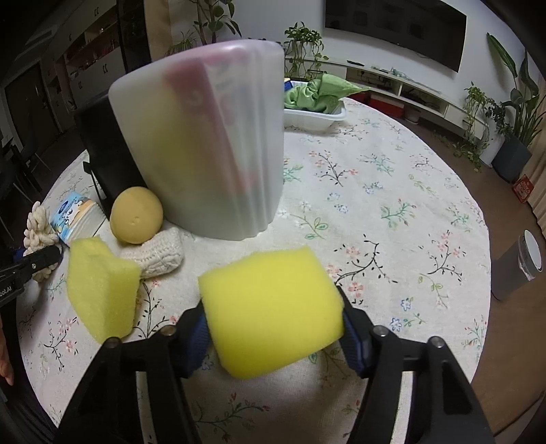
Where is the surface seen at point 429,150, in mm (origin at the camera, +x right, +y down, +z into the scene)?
(250, -140, 244)

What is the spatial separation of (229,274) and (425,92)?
2045 mm

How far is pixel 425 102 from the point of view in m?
1.246

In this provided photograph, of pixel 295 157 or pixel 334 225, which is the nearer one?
pixel 334 225

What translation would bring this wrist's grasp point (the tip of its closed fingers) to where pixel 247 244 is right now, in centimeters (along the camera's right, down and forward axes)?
(-1.9, -3.1, 1.6)

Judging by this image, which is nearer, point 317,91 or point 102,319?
point 102,319

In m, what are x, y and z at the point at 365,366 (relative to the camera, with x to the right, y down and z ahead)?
(0.035, 0.049, 0.063)

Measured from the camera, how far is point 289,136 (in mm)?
233

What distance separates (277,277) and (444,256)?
14.8 cm

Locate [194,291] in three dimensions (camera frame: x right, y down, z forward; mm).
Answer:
(-50, 35, 124)

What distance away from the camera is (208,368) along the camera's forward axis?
97 mm

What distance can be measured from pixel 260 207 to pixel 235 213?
17mm

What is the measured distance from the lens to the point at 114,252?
14.0 cm

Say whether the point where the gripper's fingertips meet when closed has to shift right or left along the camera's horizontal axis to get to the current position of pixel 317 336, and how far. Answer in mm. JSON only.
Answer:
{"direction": "right", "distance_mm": 19}

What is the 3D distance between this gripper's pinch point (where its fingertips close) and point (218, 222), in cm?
6.0

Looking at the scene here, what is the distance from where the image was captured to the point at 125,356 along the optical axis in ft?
0.195

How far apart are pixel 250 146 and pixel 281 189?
7.1cm

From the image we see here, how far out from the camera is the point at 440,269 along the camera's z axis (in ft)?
0.422

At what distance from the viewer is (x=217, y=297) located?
9.6cm

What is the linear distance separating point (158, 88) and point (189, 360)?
12.1 centimetres

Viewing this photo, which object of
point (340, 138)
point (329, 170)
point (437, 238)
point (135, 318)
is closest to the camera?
point (135, 318)

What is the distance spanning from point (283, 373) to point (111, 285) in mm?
103

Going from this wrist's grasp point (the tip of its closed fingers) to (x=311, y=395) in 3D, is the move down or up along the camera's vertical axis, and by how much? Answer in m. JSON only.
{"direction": "down", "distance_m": 0.048}

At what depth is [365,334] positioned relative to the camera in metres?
0.075

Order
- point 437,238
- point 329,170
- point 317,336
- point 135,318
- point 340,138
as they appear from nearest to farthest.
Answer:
point 317,336
point 135,318
point 437,238
point 329,170
point 340,138

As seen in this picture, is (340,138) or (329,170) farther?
(340,138)

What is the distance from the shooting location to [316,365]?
98mm
